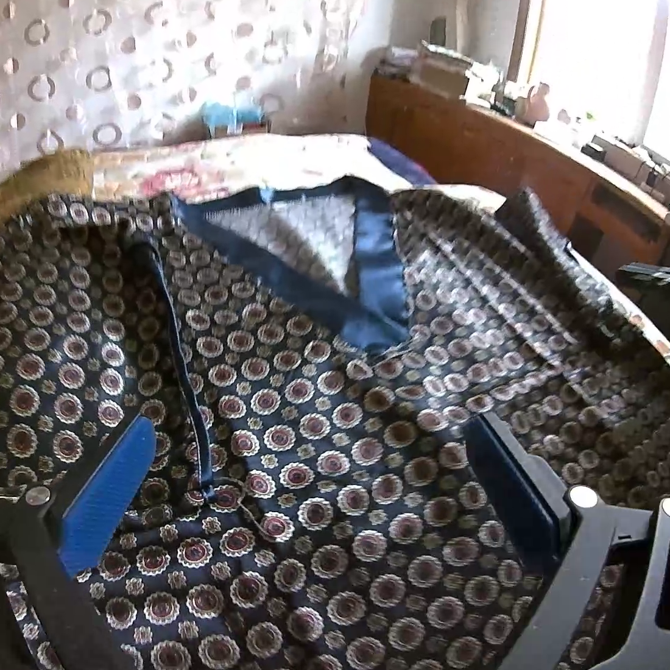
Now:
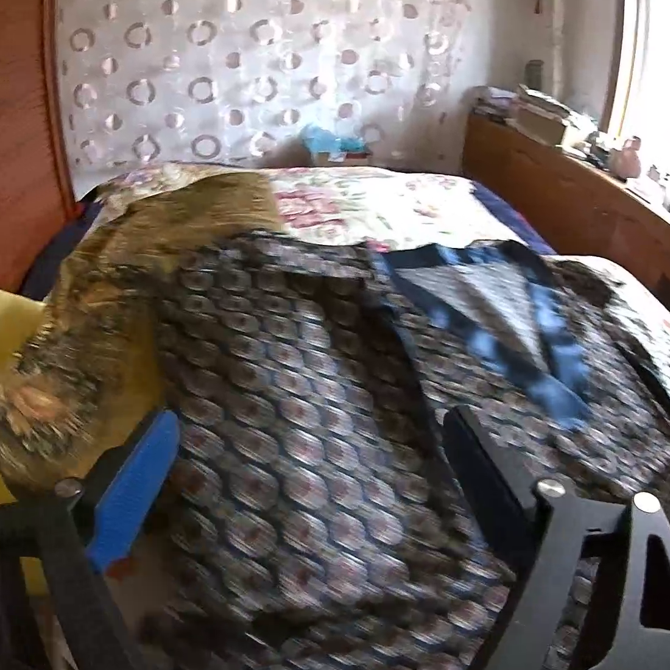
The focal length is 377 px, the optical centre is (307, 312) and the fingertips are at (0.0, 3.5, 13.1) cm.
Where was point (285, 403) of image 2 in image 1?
[27, 333]
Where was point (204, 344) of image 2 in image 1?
out of view
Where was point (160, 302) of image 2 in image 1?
out of view
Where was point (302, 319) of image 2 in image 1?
[70, 264]
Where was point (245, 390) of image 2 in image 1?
out of view
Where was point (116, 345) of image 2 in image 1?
out of view
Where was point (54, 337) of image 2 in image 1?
out of view
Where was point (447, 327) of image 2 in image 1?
[236, 260]
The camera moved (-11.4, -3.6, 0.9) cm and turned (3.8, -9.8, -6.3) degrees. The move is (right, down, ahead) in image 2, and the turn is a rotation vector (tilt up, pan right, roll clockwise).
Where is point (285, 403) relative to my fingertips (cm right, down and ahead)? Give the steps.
Same point in image 1: (27, 333)
Lens distortion: too large to triangulate
Depth by eye: about 18.0 cm
Right of the camera = (x - centre x) * depth / focal length = (285 - 307) * 18.0 / 377 = -1.1 cm
Down from the camera = (y - centre y) * depth / focal length = (403 - 312) * 18.0 / 377 = 4.3 cm
Offset = (right, down, depth) - fingertips = (-1.1, 4.3, 18.0) - (0.0, 3.5, 13.1) = (-1.1, 0.8, 4.9) cm
Is that point where the fingertips would close? no
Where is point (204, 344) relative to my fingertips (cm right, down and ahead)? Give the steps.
Same point in image 1: out of view, so can't triangulate
Depth by eye: about 19.8 cm
Right of the camera: about -5.6 cm
Down from the camera: about 1.7 cm
Offset = (right, down, depth) - fingertips = (-5.6, 1.7, 19.8) - (0.0, 3.5, 13.1) = (-5.6, -1.8, 6.7) cm
Is that point where the fingertips would close? no
